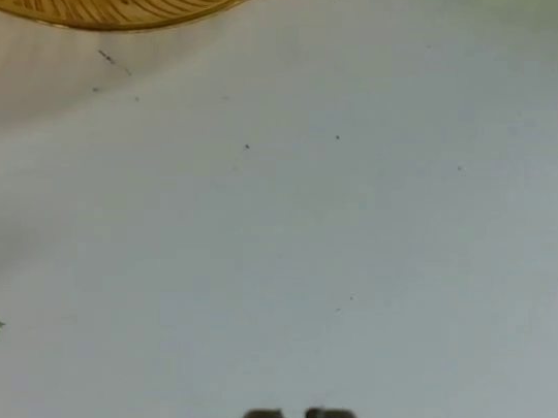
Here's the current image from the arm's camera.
Operator: Looking at this photo, what's the depth of the spot at 321,397?
Robot: about 0.332 m
Operator: What's the range from the camera to the spot at 430,398?
Robot: about 0.341 m
Operator: Camera-to-spot at 516,288 range?
Robot: about 0.360 m
Operator: Let me know the depth of the spot at 414,313.
Robot: about 0.348 m
